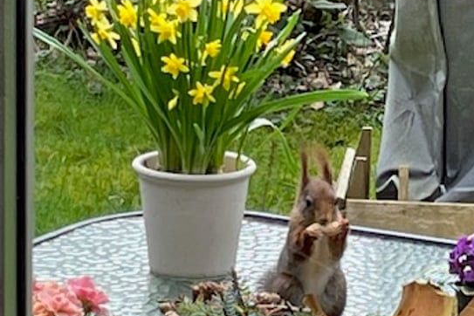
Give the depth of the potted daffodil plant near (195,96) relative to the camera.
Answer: ~2.15 meters.
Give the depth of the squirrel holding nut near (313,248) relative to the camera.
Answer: ~1.99 meters.
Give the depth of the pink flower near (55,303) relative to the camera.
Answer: ~1.70 meters.
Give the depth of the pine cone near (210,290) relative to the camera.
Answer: ~1.94 meters.
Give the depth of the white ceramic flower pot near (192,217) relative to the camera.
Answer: ~2.15 meters.
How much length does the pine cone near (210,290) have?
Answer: ~0.05 meters.
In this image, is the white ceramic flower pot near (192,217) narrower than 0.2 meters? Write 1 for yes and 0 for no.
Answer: 1
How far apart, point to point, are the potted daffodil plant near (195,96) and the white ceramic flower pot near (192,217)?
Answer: ~0.16 meters.
